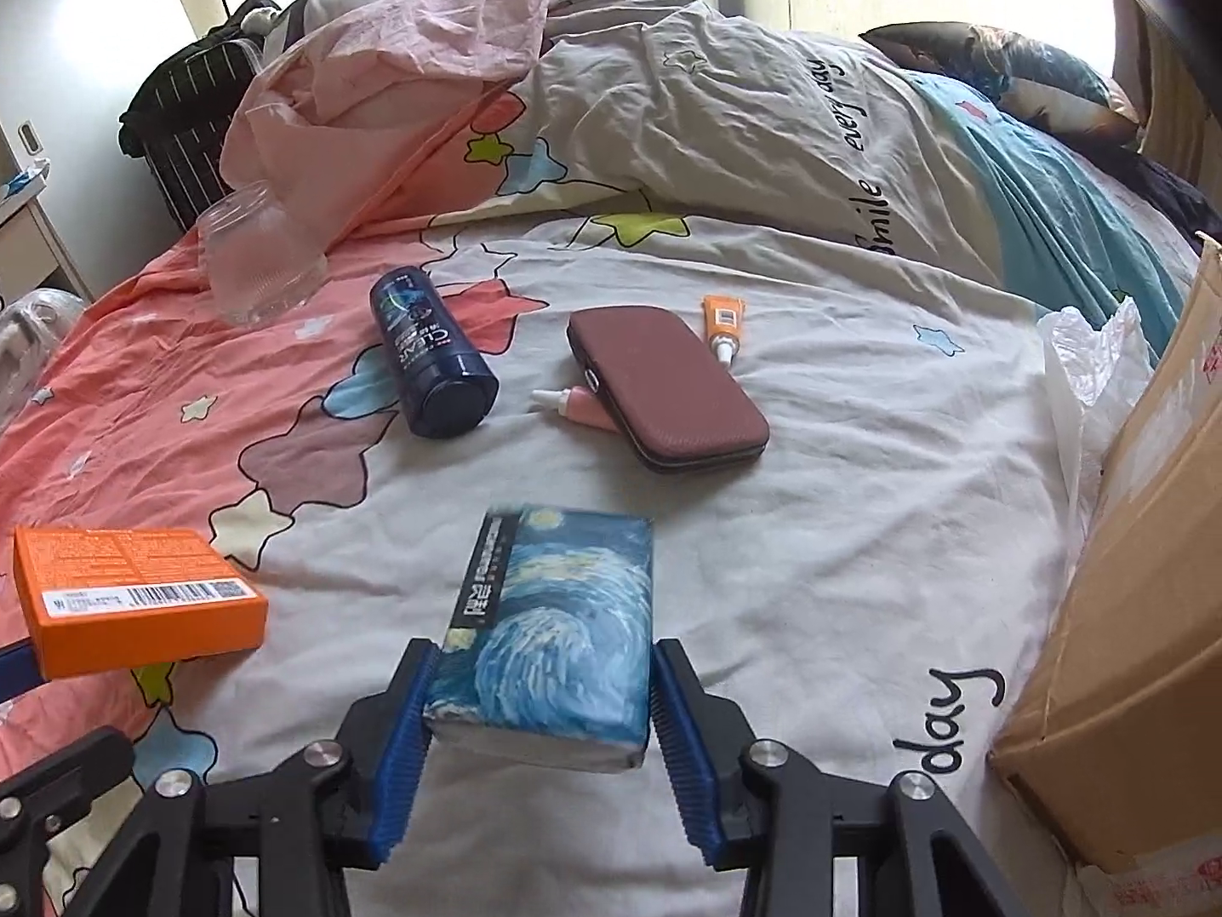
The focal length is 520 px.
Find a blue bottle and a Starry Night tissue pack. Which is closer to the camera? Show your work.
Blue bottle: pixel (429, 347), depth ≈ 22.8 cm
Starry Night tissue pack: pixel (559, 620), depth ≈ 10.9 cm
Depths: 10.9 < 22.8
Closer: Starry Night tissue pack
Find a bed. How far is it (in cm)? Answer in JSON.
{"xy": [838, 538], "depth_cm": 17.3}
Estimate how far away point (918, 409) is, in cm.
20.0
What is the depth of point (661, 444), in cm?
18.4
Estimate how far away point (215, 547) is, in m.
0.218
